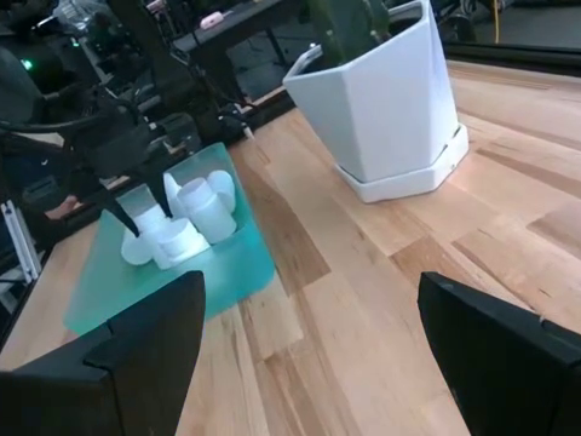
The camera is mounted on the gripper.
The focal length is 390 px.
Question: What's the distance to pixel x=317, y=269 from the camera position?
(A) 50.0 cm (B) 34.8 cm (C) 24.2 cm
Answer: (B)

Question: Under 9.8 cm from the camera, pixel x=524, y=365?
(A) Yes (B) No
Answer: (A)

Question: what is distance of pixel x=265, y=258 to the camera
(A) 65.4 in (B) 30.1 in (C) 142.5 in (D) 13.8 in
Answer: (D)

